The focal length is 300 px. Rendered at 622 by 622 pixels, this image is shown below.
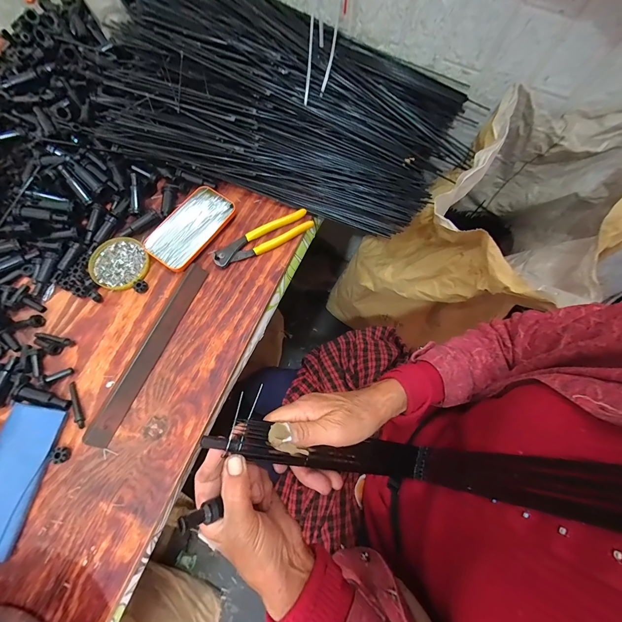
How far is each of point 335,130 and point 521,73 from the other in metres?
0.336

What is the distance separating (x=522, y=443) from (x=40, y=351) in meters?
0.565

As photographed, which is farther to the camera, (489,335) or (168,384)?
(168,384)

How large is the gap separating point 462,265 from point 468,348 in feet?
0.600

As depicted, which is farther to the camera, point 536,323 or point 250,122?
point 250,122

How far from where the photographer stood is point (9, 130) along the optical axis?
0.519m

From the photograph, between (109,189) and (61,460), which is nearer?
(61,460)

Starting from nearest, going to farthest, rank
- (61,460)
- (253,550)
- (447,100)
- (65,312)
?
1. (253,550)
2. (61,460)
3. (65,312)
4. (447,100)

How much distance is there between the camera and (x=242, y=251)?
47.3 cm

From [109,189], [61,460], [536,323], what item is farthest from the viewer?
[109,189]

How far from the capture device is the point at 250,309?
0.450m

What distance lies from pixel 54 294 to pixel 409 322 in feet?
2.683

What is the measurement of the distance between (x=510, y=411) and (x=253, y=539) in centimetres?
24.4

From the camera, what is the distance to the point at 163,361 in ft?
1.378

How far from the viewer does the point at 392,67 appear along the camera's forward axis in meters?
0.570

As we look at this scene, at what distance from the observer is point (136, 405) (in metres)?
0.402

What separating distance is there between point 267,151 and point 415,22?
13.45 inches

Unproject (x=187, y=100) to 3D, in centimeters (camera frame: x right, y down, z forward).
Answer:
(-20.7, -35.2, 50.4)

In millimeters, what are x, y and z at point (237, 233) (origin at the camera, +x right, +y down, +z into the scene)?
(-120, -127, 491)

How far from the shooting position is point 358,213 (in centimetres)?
50.2

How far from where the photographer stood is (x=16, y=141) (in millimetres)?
524

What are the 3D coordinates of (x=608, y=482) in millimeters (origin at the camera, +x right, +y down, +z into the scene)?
(173, 100, 175)

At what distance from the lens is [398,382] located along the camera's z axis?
1.064 feet
